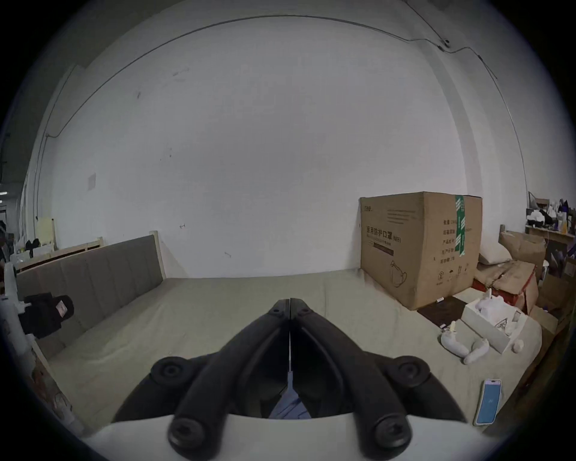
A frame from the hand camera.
Input: please estimate depth for the point at (230, 268)
Tell me briefly.
Output: Close to 112.9 cm.
Input: Quick one: depth of the point at (278, 224)? Tell me briefly.
Output: 110.8 cm or so.
Input: What distance separates the point at (169, 267) from the camera? Tell me briefly.
Output: I'd estimate 111.7 cm.
Input: What distance is the point at (307, 122) from the camera at? Tell me briefly.
Output: Close to 102.5 cm.
Input: checking depth order, the point at (430, 169) or the point at (374, 198) nearer the camera? Tell me briefly.
Output: the point at (374, 198)
Input: Would you say the point at (254, 170) sits under 210 cm away from the camera?
Output: Yes
